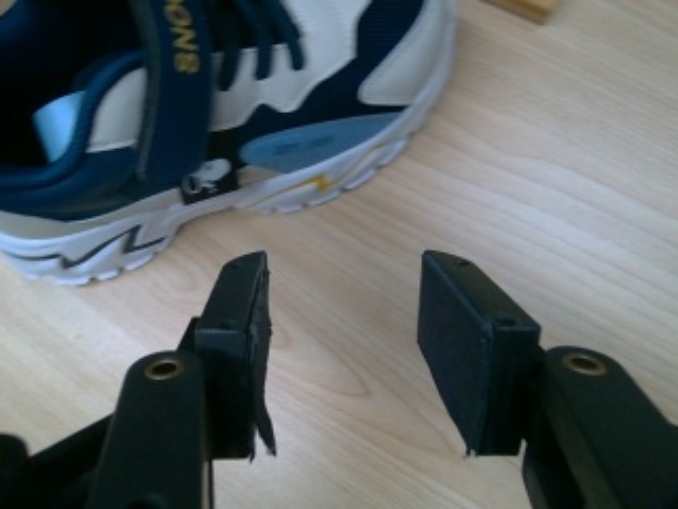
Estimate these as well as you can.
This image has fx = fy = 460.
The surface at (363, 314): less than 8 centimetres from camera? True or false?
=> False.
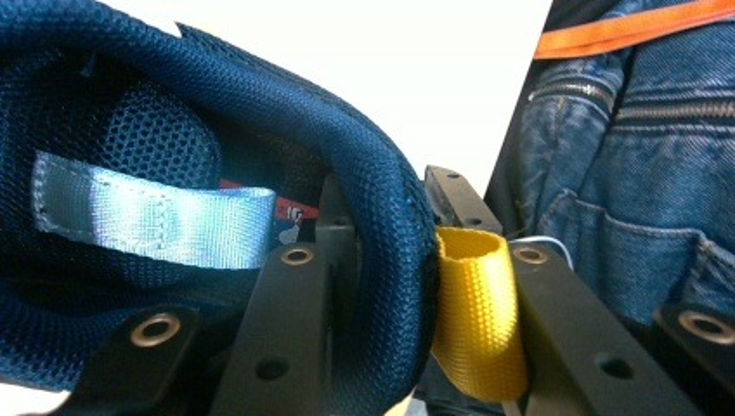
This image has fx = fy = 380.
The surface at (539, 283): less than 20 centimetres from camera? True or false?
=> True.
